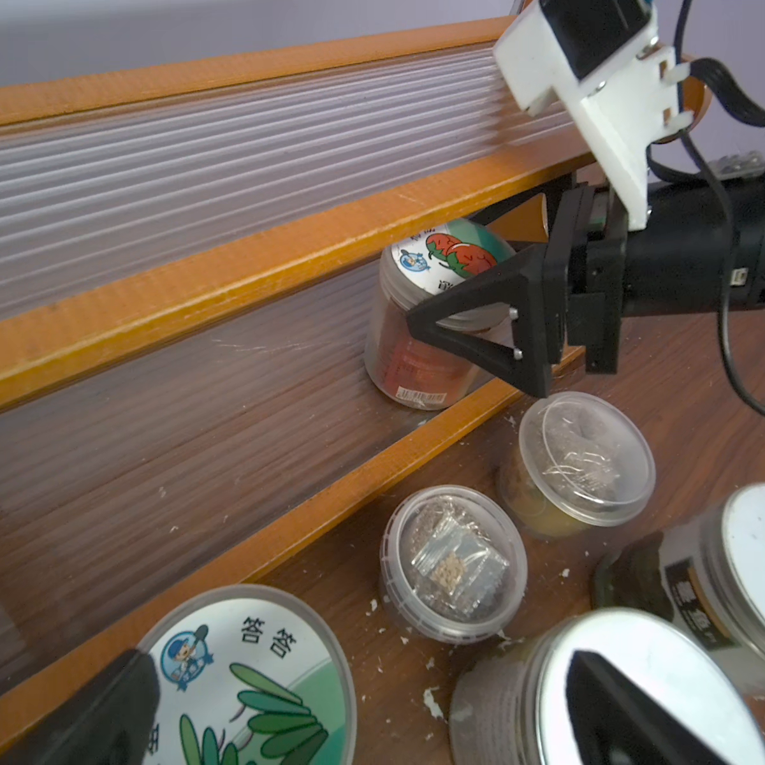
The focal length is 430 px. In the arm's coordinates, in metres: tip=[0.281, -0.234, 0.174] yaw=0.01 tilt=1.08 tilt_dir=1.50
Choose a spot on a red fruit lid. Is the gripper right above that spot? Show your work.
Red fruit lid: pixel (440, 258)
Going straight down, the gripper lands at: (323, 676)
Error right in the image ~ 0.057 m
Error up in the image ~ 0.189 m
Image right, in the arm's axes = (cos(yaw), sin(yaw)) = (cos(0.01), sin(0.01)) = (1.000, 0.010)
Image up, in the arm's axes = (-sin(yaw), cos(yaw)) = (-0.010, 1.000)
Move = error right * image right + error up * image up = 0.057 * (1.000, 0.010) + 0.189 * (-0.010, 1.000) = (0.055, 0.190) m
Target = tip + move = (0.281, -0.234) + (0.055, 0.190) = (0.336, -0.044) m
Length of the move = sqrt(0.055**2 + 0.190**2) = 0.198 m
Lined up (within 0.02 m)? 0.198 >= 0.02, so no
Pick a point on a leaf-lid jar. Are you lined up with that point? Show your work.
Leaf-lid jar: pixel (267, 669)
Going straight down, the gripper lands at: (323, 676)
Error right in the image ~ -0.020 m
Error up in the image ~ 0.001 m
Image right, in the arm's axes = (cos(yaw), sin(yaw)) = (cos(0.01), sin(0.01)) = (1.000, 0.010)
Image up, in the arm's axes = (-sin(yaw), cos(yaw)) = (-0.010, 1.000)
Move = error right * image right + error up * image up = -0.020 * (1.000, 0.010) + 0.001 * (-0.010, 1.000) = (-0.020, 0.001) m
Target = tip + move = (0.281, -0.234) + (-0.020, 0.001) = (0.261, -0.233) m
Length of the move = sqrt((-0.020)**2 + 0.001**2) = 0.02002 m
Lined up (within 0.02 m)? 0.02002 >= 0.02, so no
